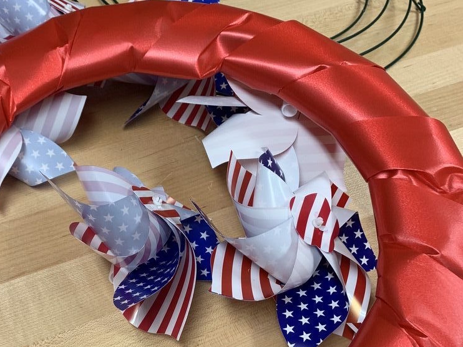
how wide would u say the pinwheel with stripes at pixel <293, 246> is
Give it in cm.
9.6 cm
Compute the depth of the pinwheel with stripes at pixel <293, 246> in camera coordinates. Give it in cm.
60.5 cm
